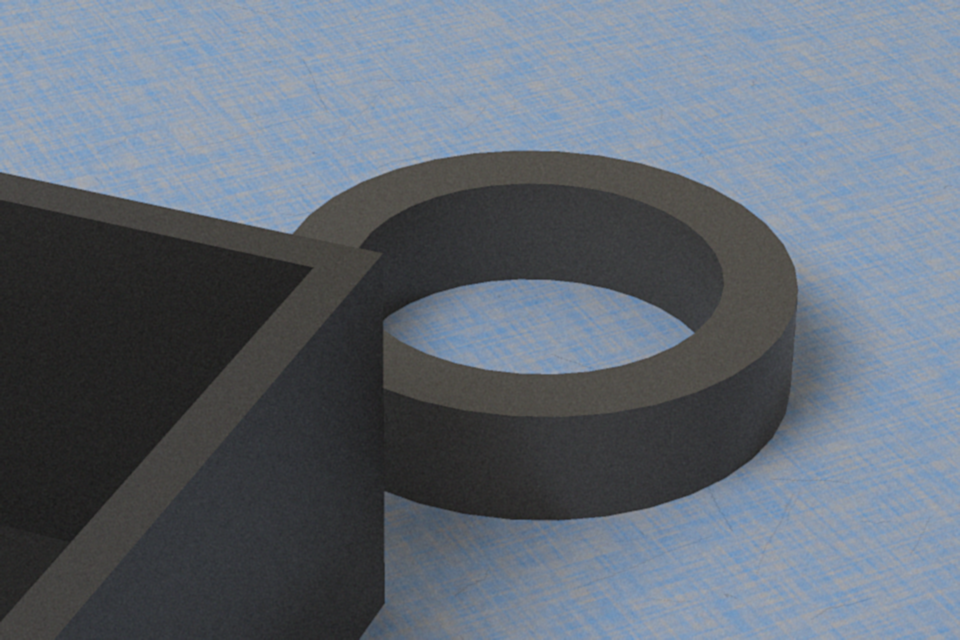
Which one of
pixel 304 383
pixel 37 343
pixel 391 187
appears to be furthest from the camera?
pixel 391 187

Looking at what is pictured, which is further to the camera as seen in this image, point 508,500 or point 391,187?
point 391,187

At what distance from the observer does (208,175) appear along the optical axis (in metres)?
0.691

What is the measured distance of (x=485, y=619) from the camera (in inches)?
21.59

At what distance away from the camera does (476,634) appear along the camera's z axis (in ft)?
1.787

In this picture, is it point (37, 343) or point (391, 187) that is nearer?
point (37, 343)

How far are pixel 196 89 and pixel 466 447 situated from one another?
191 mm

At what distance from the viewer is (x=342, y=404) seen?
0.510 meters

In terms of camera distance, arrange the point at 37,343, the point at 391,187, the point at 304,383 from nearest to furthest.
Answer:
the point at 304,383, the point at 37,343, the point at 391,187

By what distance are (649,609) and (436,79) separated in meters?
0.219

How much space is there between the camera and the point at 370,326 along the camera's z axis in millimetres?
515

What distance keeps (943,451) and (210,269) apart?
0.165 meters

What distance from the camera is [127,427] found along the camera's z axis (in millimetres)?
543

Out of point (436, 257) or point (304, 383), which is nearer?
point (304, 383)

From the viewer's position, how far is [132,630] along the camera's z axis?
1.461 feet

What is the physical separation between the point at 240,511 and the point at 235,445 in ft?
0.044

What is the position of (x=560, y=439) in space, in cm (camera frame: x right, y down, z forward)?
(1.5, 2.3, 56.5)

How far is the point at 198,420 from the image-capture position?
18.43 inches

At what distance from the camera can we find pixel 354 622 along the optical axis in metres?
0.538

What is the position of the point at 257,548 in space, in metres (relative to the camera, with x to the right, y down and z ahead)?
(-0.036, 0.037, 0.486)

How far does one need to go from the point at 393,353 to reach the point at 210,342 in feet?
0.209

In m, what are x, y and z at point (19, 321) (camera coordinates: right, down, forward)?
(-0.083, 0.000, 0.540)

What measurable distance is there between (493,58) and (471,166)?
103 millimetres
